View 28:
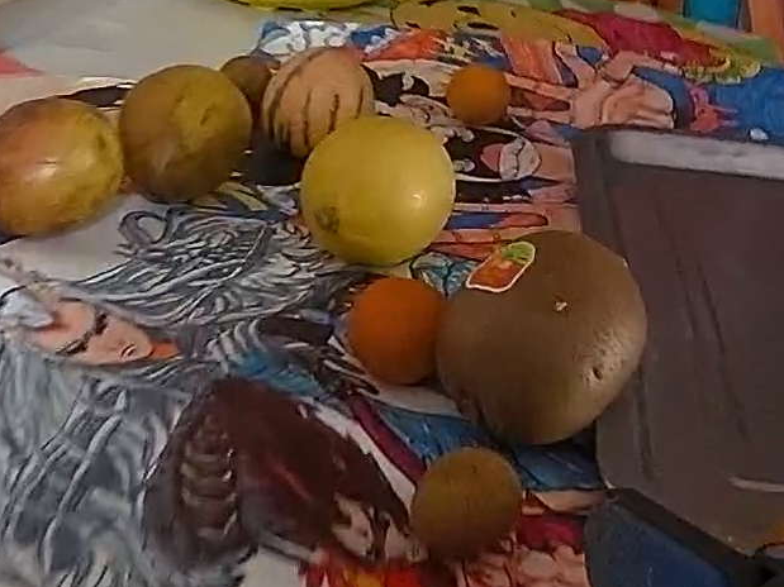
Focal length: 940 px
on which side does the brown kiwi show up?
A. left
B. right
B
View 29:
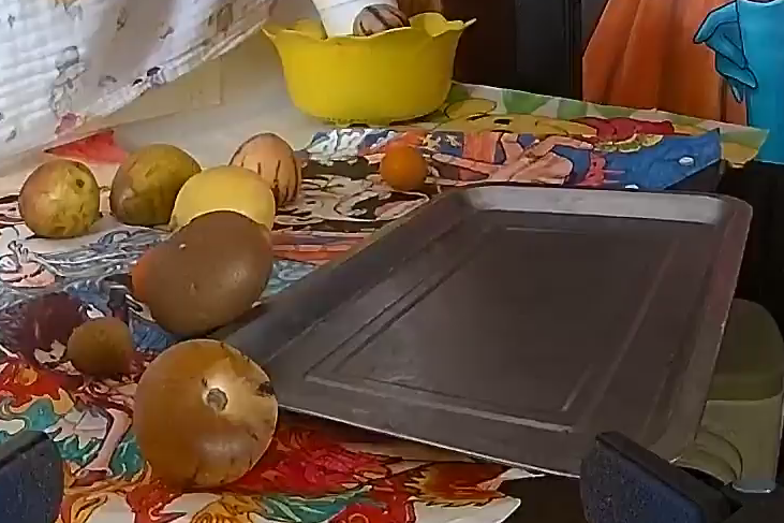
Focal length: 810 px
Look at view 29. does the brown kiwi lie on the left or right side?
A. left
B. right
A
